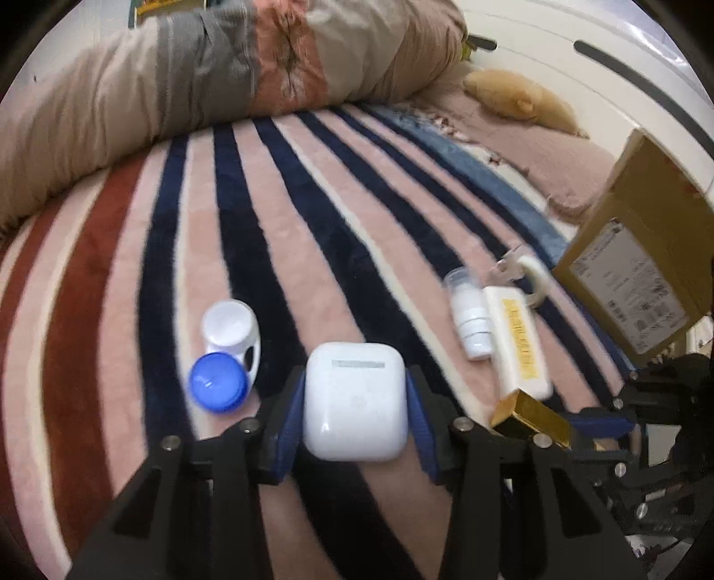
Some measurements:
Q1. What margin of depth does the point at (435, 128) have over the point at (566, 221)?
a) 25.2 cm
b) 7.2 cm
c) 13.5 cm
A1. c

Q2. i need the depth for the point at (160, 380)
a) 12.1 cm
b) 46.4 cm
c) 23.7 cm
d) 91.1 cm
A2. a

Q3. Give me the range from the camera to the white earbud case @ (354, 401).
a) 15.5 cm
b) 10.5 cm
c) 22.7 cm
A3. b

